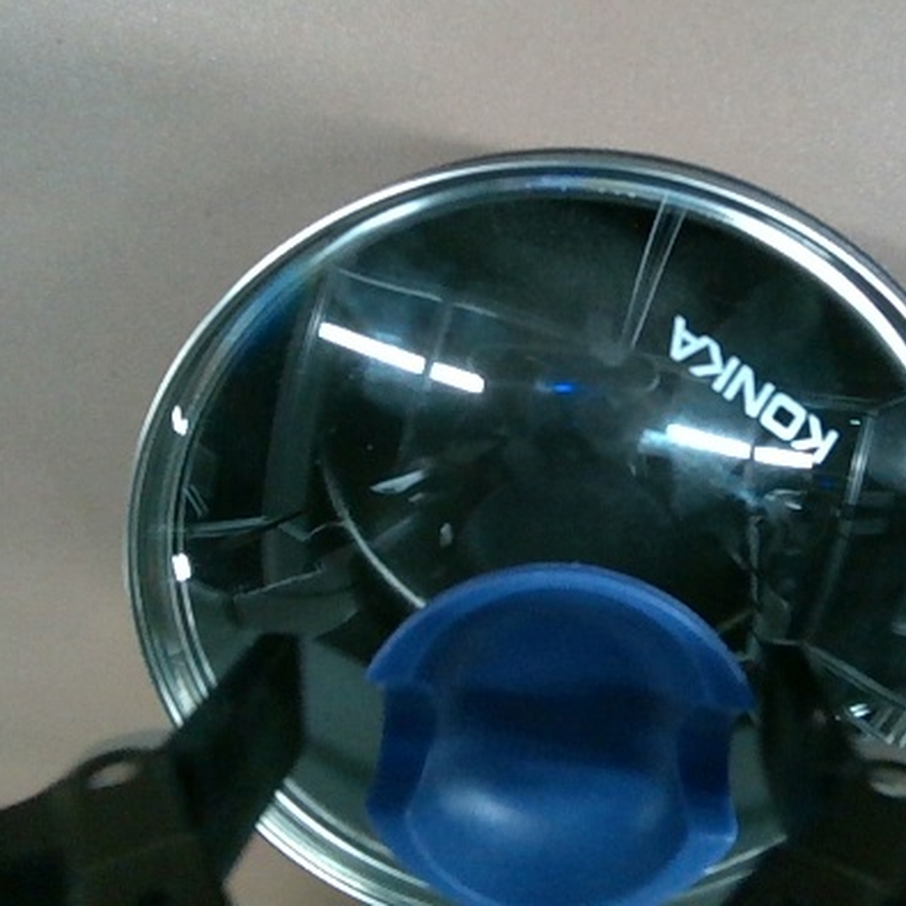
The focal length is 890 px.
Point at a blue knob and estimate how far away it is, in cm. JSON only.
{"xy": [560, 735], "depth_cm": 13.8}
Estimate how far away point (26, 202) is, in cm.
24.2
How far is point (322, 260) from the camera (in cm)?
16.4
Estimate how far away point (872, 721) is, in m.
0.180
